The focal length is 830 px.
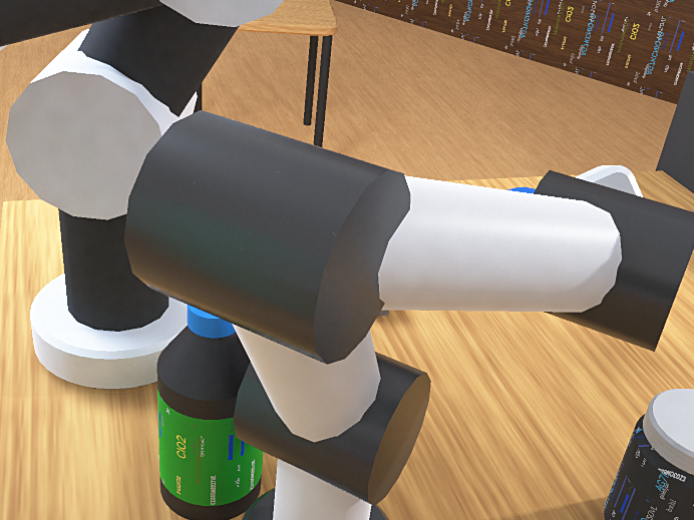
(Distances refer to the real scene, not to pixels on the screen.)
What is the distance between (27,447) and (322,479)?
247 millimetres

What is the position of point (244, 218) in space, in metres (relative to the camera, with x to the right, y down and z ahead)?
(-0.032, -0.013, 0.254)

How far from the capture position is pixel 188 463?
1.561 ft

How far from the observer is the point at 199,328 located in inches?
17.58

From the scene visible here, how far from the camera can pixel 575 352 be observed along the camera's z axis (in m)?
0.69

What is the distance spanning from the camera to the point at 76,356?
0.57 m

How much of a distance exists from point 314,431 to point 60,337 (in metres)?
0.29

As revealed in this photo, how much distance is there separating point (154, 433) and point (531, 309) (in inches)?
12.02

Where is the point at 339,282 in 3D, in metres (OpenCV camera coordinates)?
(-0.002, 0.007, 0.257)

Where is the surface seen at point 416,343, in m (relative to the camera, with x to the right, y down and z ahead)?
(0.057, 0.068, 0.678)

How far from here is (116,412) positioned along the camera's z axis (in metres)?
0.57

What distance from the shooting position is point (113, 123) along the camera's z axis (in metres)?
0.49

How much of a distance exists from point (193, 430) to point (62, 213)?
0.19 metres

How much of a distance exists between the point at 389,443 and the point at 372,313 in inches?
4.22

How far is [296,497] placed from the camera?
1.354 ft

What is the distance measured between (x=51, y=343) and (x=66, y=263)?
58 mm

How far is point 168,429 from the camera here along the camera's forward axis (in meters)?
0.47

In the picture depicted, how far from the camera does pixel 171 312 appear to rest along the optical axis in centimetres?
62.1
